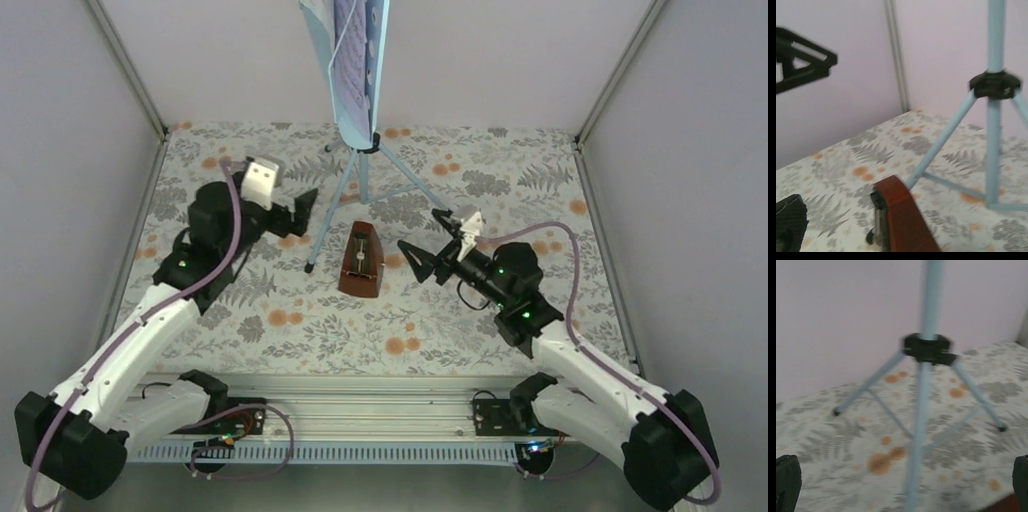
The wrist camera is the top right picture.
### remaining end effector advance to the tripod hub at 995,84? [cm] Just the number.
20

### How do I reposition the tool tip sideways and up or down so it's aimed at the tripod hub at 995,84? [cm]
right: 9, then up: 0

